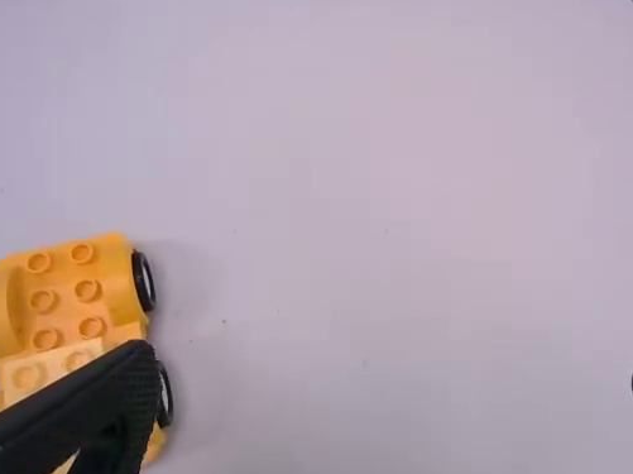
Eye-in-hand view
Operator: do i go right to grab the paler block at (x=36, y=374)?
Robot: No
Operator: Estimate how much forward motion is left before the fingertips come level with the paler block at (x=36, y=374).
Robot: 6 centimeters
